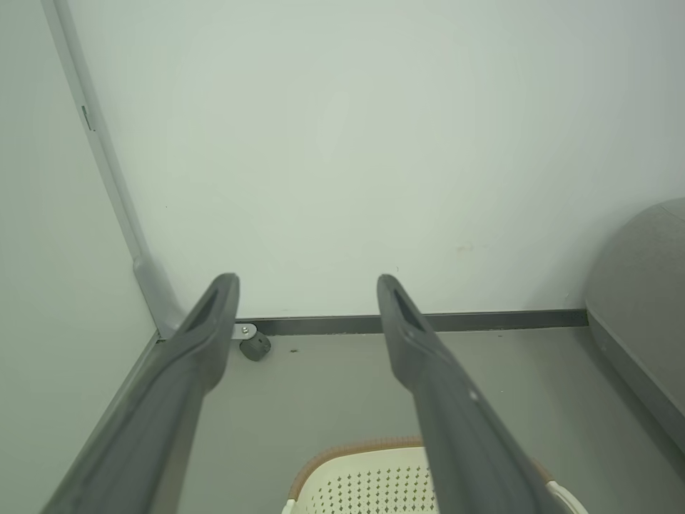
[request] Let me know the depth of the point at (x=16, y=424). Answer in a sentence.
[reply] The point at (x=16, y=424) lies at roughly 371 mm from the camera.
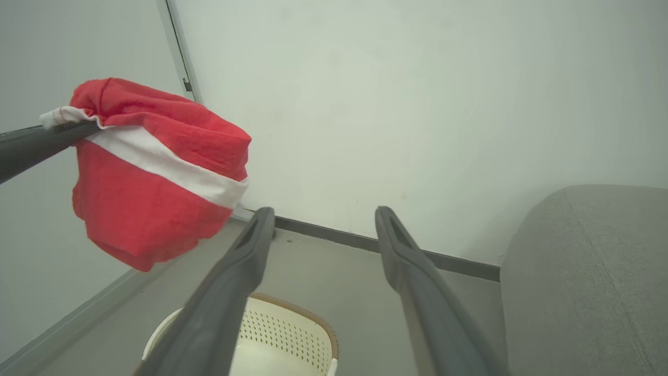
[request] Let me know the depth of the point at (x=229, y=290). Answer in a sentence.
[reply] The point at (x=229, y=290) lies at roughly 71 mm from the camera.
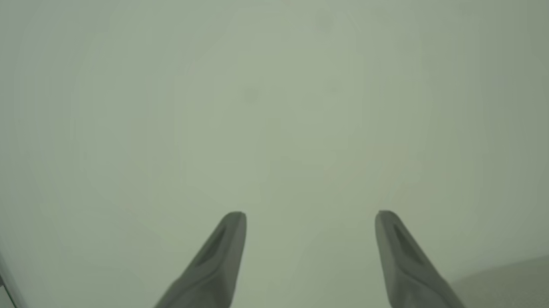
[request] Let me know the depth of the point at (x=60, y=225). Answer in a sentence.
[reply] The point at (x=60, y=225) lies at roughly 717 mm from the camera.
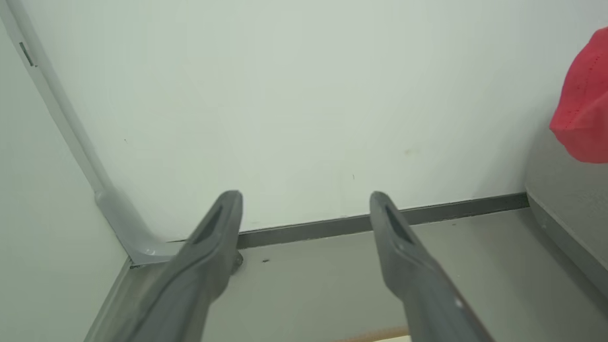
[request] Let me know the depth of the point at (x=451, y=218). Answer in a sentence.
[reply] The point at (x=451, y=218) lies at roughly 791 mm from the camera.
